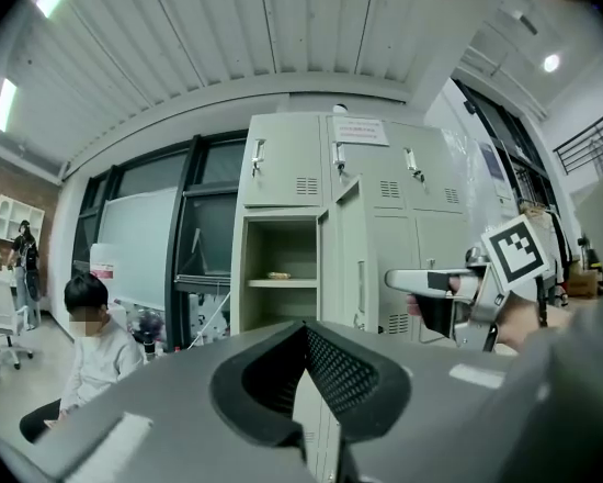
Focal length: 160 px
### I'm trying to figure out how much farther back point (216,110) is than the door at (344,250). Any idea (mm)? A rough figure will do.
~889 mm

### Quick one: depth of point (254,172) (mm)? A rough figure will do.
~539 mm

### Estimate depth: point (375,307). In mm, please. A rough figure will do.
~232 mm

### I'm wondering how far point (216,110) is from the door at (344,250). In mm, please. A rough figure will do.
~1792 mm

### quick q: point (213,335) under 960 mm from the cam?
No

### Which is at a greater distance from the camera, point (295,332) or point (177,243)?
Point (177,243)

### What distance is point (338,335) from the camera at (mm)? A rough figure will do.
~86 mm

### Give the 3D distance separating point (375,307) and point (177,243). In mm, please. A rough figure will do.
~1608 mm

